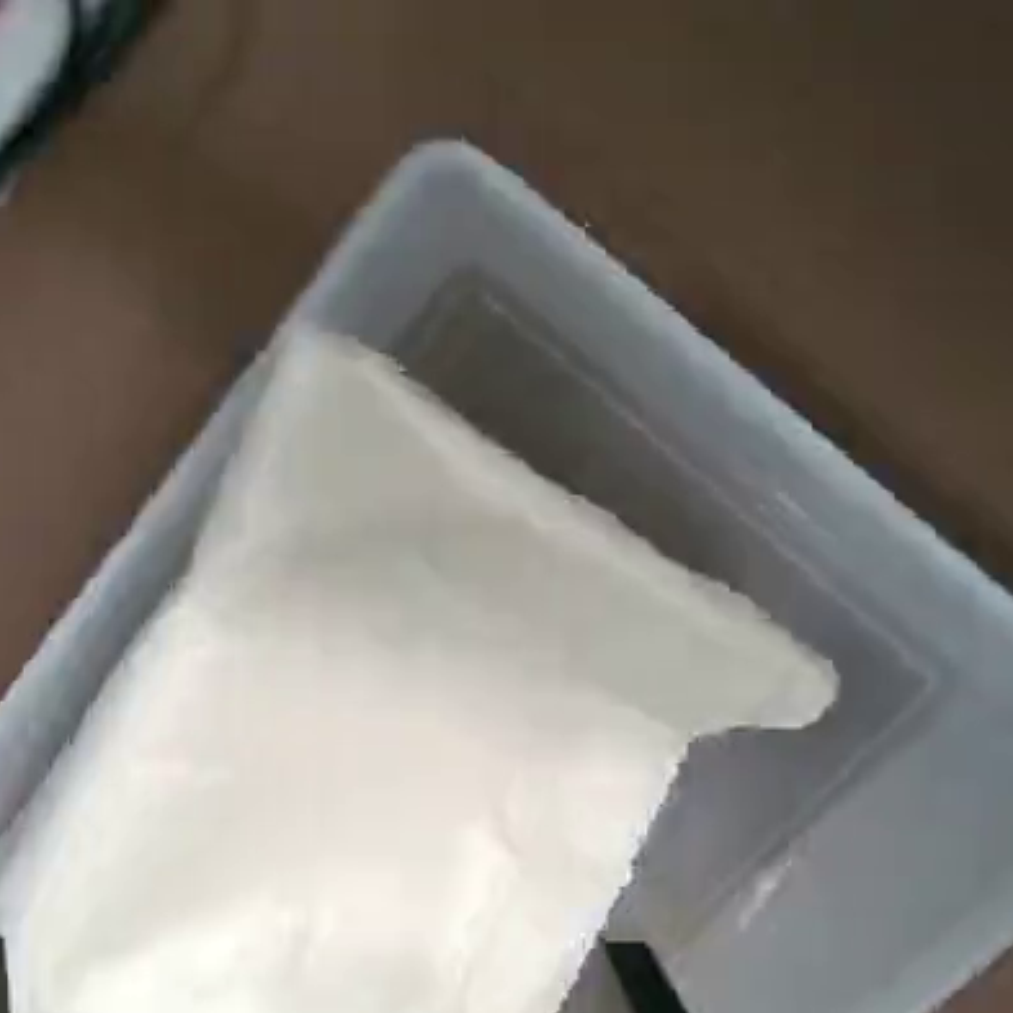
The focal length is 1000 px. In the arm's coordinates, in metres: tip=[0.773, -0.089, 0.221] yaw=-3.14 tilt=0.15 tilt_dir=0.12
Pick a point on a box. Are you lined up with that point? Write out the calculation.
Box: at (836, 869)
Going straight down, the gripper lands at: (383, 801)
Offset right in the picture ≈ 0.134 m
Offset up in the picture ≈ -0.051 m
Picture right, in the arm's axes = (cos(yaw), sin(yaw)) = (cos(-3.14), sin(-3.14)) = (-1.000, -0.002)
Picture up, in the arm's axes = (-sin(yaw), cos(yaw)) = (0.002, -1.000)
Move = offset right × picture right + offset up × picture up = 0.134 × (-1.000, -0.002) + (-0.051) × (0.002, -1.000) = (-0.134, 0.051) m
New position = tip + move = (0.773, -0.089) + (-0.134, 0.051) = (0.639, -0.038) m
Length of the move = √((-0.134)² + 0.051²) = 0.143 m
Lined up (within 0.02 m)? 0.143 ≥ 0.02, so no
